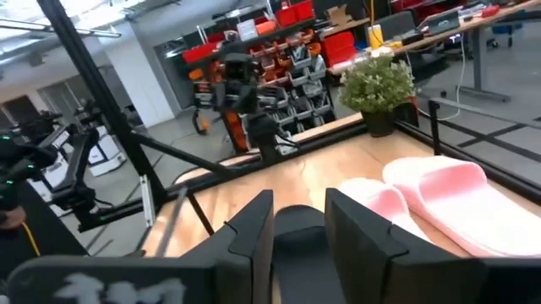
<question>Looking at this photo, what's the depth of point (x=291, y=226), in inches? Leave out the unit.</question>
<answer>15</answer>
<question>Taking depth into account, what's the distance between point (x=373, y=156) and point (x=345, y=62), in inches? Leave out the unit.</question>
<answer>72</answer>
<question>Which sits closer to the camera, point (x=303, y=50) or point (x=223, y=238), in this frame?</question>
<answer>point (x=223, y=238)</answer>
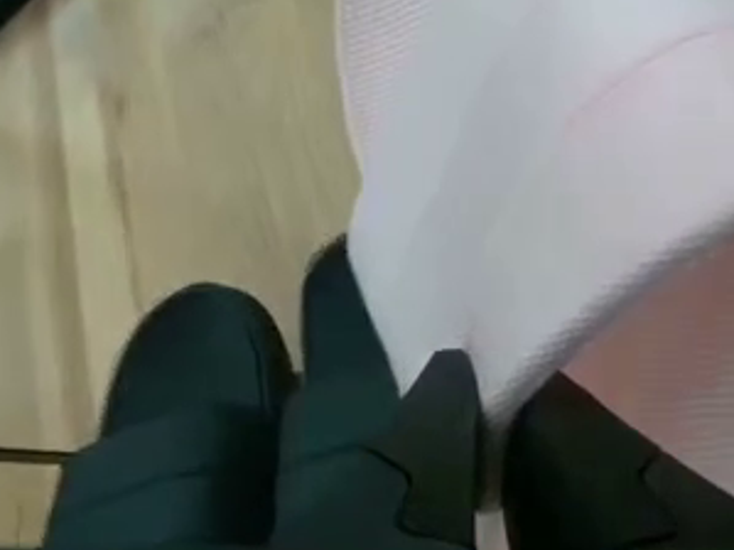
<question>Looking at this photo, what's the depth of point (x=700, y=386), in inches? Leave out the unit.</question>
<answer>5</answer>
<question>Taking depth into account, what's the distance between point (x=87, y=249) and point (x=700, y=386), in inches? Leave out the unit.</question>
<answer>15</answer>
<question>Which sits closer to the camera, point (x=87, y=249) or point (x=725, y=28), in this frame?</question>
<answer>point (x=725, y=28)</answer>
